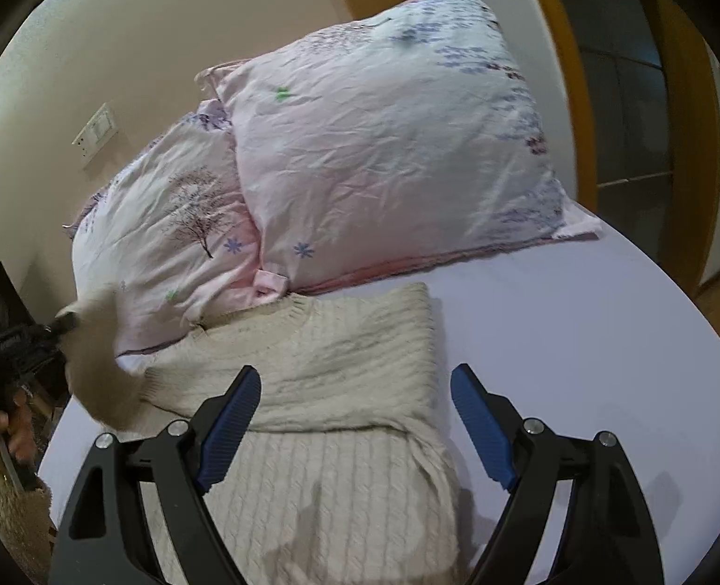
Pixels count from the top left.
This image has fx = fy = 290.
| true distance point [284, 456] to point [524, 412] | 191 millimeters. |
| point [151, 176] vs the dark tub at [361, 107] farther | No dark tub visible. |
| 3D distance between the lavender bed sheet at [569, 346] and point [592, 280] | 104 millimeters. |
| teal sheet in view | False. |
